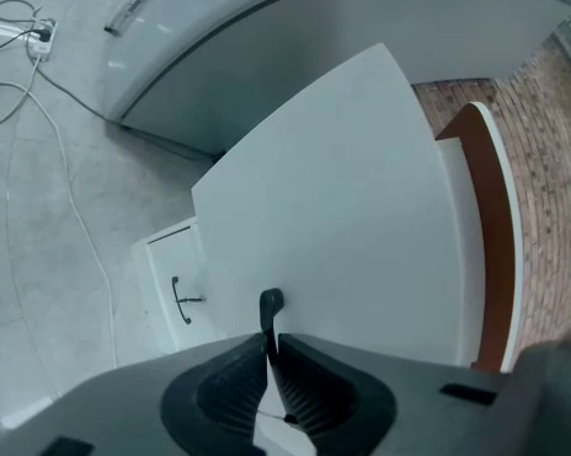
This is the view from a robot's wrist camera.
In this image, the depth of the spot at pixel (123, 279) is roughly 36.6cm.
In this image, the depth of the spot at pixel (115, 220) is roughly 37.9cm.
In this image, the depth of the spot at pixel (149, 156) is roughly 51.3cm.
In this image, the depth of the spot at pixel (182, 266) is roughly 34.5cm.
In this image, the depth of the spot at pixel (220, 121) is roughly 58.7cm.
In this image, the depth of the spot at pixel (196, 298) is roughly 33.7cm.
The estimated depth of the spot at pixel (158, 214) from the camera is 51.3cm.
The segment joining the spot at pixel (196, 298) and the spot at pixel (182, 266) has a length of 7.3cm.
